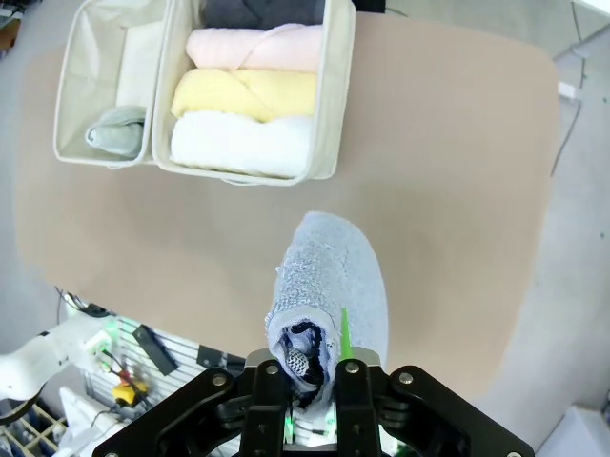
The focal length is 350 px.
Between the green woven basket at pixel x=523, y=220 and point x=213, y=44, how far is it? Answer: I can't tell, because I don't see any green woven basket.
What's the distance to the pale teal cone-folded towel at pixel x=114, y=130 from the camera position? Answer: Roughly 37.8 cm.
